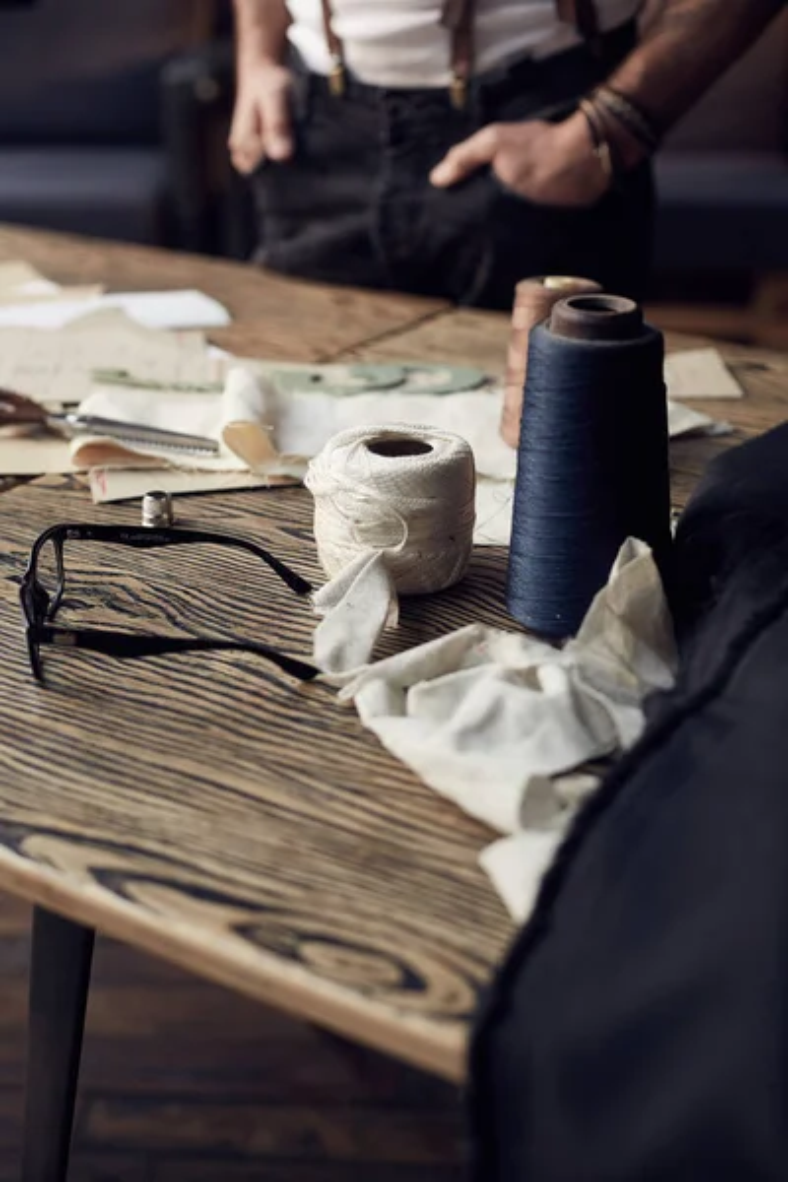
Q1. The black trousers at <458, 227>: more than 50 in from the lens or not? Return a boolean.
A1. true

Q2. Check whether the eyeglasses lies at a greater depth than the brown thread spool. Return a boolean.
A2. false

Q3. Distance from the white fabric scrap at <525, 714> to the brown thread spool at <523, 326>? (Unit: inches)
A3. 15.1

